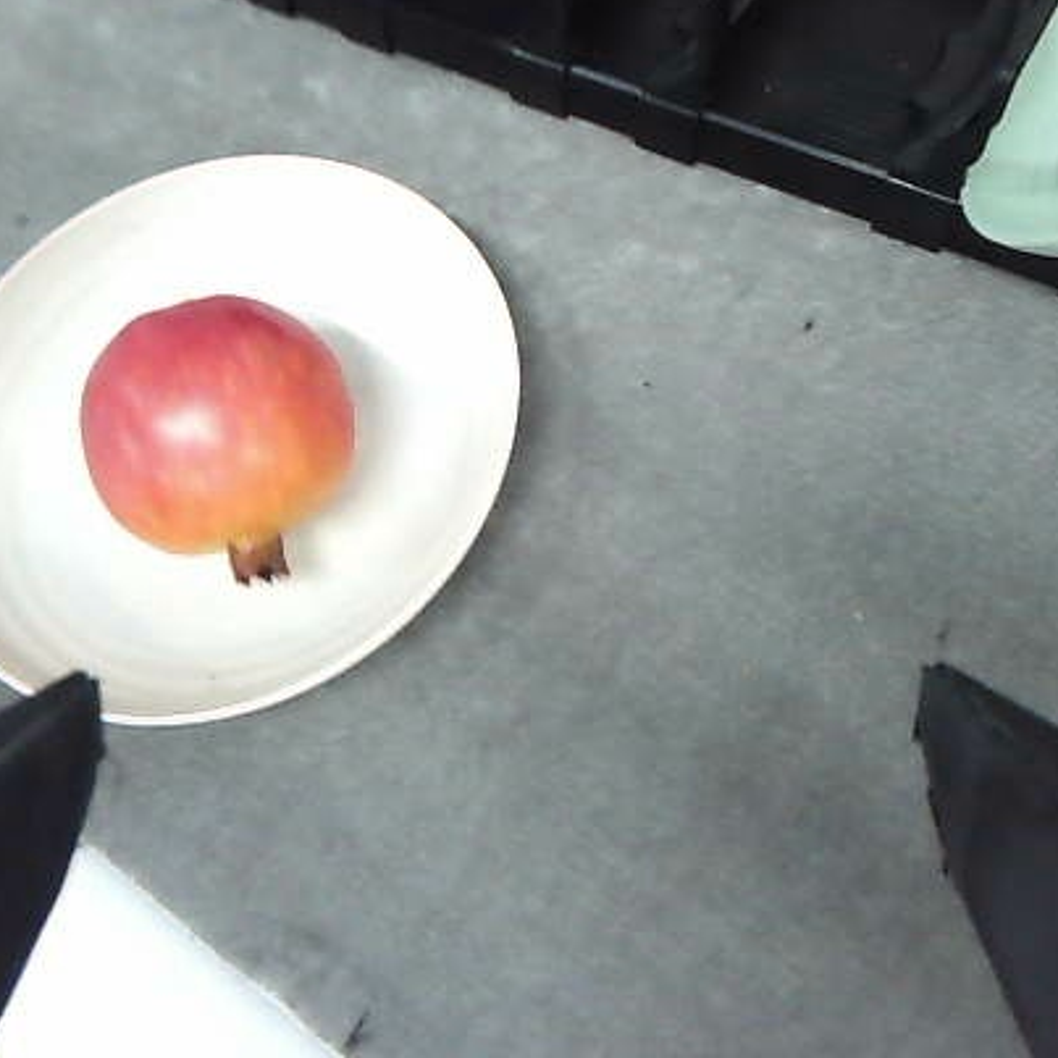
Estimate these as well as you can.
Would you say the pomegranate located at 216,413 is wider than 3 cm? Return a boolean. True
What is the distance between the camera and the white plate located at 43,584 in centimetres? Roughly 37.7 cm
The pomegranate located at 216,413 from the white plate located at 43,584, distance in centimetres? Roughly 10.3 cm
